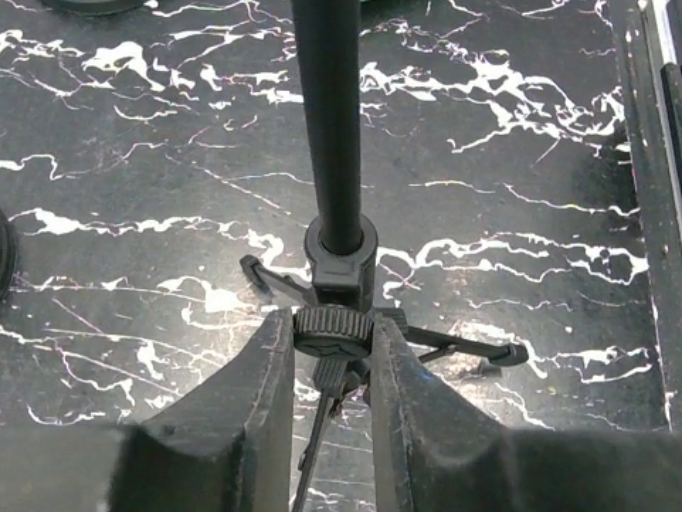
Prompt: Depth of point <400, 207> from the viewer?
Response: 34.4 cm

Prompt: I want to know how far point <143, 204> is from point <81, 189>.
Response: 4.0 cm

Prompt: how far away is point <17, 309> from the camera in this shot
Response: 30.5 cm

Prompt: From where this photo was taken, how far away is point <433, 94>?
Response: 37.9 cm

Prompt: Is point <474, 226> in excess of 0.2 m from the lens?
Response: yep

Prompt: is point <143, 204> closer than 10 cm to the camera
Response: nope

